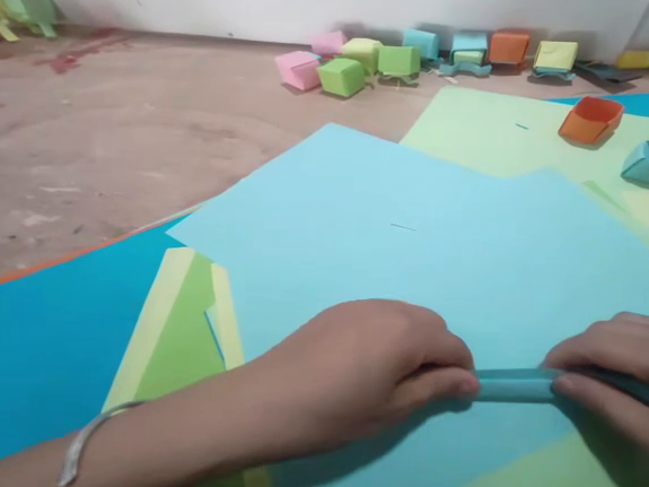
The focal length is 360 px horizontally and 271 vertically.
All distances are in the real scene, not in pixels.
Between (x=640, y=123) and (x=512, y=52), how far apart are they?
17.6cm

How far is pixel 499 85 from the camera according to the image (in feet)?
1.169

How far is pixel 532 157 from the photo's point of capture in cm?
28.9

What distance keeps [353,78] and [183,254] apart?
0.289 metres

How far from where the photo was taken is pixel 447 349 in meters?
0.182

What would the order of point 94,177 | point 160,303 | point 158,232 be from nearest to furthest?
point 160,303, point 158,232, point 94,177

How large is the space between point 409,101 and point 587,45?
237mm

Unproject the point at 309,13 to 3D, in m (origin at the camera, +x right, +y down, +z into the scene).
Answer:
(-0.025, -0.399, 0.430)

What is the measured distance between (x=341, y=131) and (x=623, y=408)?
34.7 centimetres

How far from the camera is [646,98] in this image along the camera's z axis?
29.5 centimetres

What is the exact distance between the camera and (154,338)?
0.970 feet

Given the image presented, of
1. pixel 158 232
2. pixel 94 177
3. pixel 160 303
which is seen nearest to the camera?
pixel 160 303

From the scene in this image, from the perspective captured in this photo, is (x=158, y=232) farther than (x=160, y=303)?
Yes

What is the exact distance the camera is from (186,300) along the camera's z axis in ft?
0.996

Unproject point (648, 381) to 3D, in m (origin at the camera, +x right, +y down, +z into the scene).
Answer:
(0.143, 0.083, 0.148)

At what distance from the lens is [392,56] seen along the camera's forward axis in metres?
0.359

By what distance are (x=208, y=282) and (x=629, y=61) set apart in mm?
536

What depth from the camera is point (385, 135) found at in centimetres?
34.5

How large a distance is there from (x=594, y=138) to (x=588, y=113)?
0.032 metres

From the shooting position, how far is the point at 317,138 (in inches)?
14.32

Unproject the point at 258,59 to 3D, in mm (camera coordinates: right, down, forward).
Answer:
(-94, -337, 484)
